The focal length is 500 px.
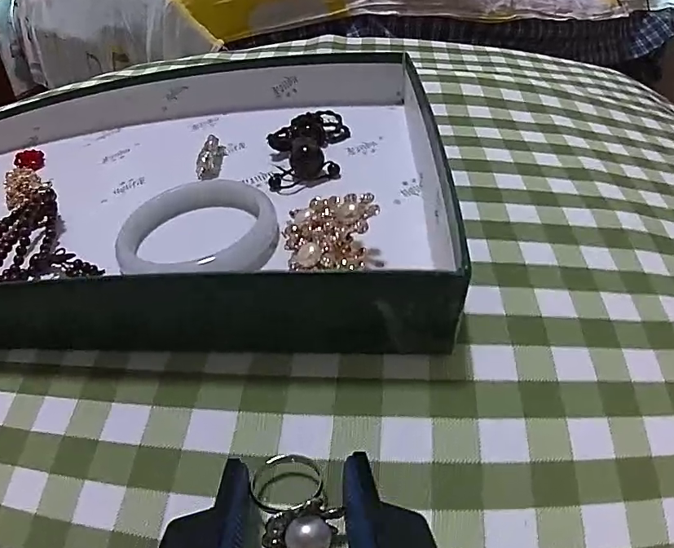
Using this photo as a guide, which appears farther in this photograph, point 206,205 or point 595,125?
point 595,125

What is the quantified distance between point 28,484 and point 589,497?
17.0 centimetres

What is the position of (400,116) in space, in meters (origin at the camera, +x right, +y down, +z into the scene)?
(0.040, -0.097, 0.294)

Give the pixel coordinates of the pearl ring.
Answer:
[300,522]

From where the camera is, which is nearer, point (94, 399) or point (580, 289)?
point (94, 399)

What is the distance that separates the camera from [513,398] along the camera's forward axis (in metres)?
0.145

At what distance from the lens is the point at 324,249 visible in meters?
0.182

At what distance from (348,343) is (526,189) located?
13.6 cm

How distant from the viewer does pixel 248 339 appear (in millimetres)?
158

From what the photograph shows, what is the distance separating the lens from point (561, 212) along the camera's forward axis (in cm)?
22.0

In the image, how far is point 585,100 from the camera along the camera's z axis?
12.90 inches

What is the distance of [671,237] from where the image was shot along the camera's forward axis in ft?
0.681

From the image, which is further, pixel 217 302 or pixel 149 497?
pixel 217 302

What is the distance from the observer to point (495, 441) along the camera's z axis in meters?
0.134

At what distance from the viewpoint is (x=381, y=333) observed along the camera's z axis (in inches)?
6.00

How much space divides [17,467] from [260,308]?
97 millimetres

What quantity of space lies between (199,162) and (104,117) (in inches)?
4.72

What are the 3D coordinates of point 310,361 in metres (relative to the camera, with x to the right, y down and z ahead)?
(-0.009, 0.028, 0.159)
